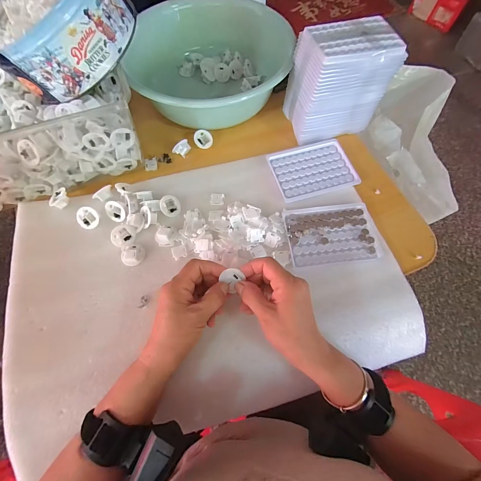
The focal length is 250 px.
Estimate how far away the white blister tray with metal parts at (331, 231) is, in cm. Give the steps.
Opposite edges: (287, 239), (376, 229)
True size ≈ 13.1 cm
Size in pixels = √((376 − 287)² + (239 − 229)²) = 90 px
Depth = focal length × true size / size in pixels = 250 × 13.1 / 90 = 36.4 cm
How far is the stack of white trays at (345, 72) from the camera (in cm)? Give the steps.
Opposite edges: (342, 21), (342, 135)
True size ≈ 18.6 cm
Size in pixels = 135 − 21 = 114 px
Depth = focal length × true size / size in pixels = 250 × 18.6 / 114 = 40.8 cm
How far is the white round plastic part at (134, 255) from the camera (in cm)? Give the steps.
Opposite edges: (120, 255), (145, 255)
True size ≈ 3.5 cm
Size in pixels = 145 − 120 = 25 px
Depth = focal length × true size / size in pixels = 250 × 3.5 / 25 = 35.0 cm
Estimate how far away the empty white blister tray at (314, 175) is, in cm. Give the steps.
Opposite edges: (275, 180), (349, 160)
True size ≈ 12.8 cm
Size in pixels = √((349 − 275)² + (180 − 160)²) = 77 px
Depth = focal length × true size / size in pixels = 250 × 12.8 / 77 = 41.6 cm
